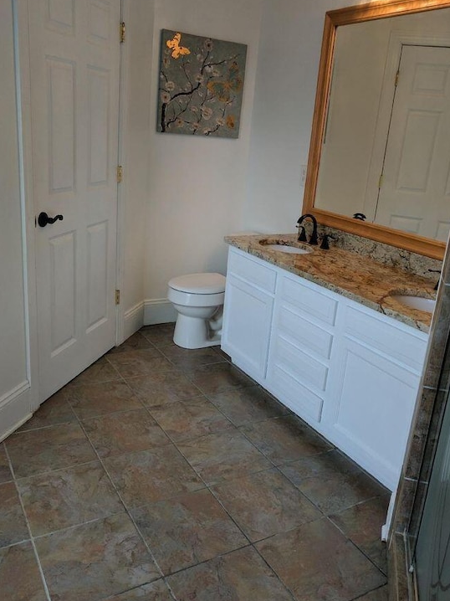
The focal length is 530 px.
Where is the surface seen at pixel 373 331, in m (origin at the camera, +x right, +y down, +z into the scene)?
(0.61, 0.13, 2.15)

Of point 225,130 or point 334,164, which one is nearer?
point 334,164

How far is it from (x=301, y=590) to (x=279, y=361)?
1.22 meters

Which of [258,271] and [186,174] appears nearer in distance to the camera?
[258,271]

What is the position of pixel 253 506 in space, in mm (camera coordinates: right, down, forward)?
(112, 800, 2068)

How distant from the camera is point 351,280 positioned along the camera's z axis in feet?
7.87

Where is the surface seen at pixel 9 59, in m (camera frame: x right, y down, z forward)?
(-0.84, -0.95, 2.07)

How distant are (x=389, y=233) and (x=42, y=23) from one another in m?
1.87

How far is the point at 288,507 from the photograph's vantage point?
6.81 feet

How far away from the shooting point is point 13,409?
242cm

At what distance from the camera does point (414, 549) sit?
5.54 ft

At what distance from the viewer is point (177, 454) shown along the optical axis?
7.75 ft

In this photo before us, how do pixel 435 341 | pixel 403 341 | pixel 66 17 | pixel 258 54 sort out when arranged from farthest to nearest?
pixel 258 54
pixel 66 17
pixel 403 341
pixel 435 341

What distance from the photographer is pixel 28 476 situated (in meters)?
2.14

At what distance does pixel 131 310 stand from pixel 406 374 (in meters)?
2.04

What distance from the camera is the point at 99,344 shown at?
3.19 meters

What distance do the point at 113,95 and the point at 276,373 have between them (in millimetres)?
1757

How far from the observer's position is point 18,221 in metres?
2.28

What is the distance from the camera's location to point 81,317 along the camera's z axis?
2940 mm

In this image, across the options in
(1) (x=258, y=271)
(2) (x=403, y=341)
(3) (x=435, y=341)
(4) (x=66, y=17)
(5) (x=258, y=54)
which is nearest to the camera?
(3) (x=435, y=341)

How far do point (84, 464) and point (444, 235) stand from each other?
1.89 meters

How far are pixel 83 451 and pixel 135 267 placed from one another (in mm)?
1487

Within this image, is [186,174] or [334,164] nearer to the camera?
[334,164]
